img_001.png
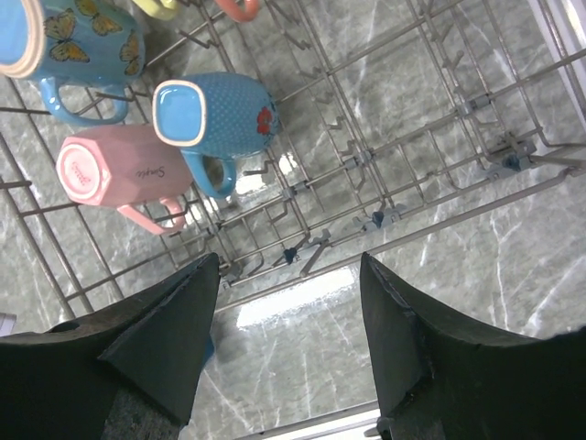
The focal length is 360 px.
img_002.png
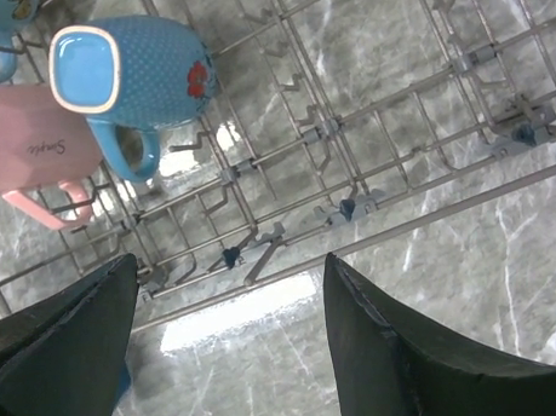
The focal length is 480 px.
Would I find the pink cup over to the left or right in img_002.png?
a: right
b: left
b: left
